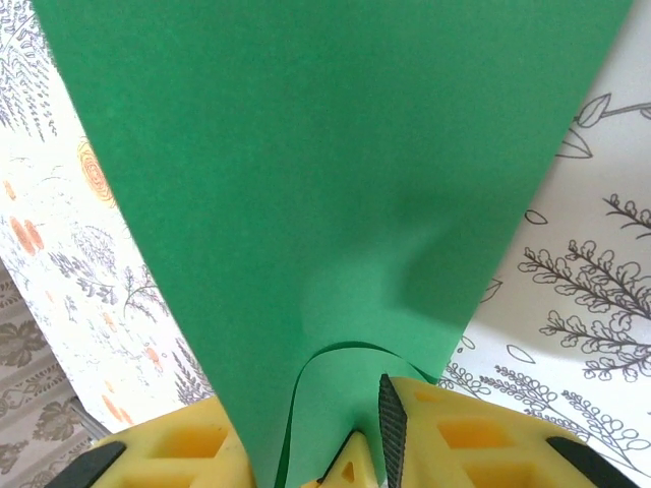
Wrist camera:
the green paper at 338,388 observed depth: 10.0 cm.
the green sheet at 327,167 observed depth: 7.2 cm.
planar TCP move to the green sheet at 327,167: Left by 0.1 cm; up by 5.4 cm.
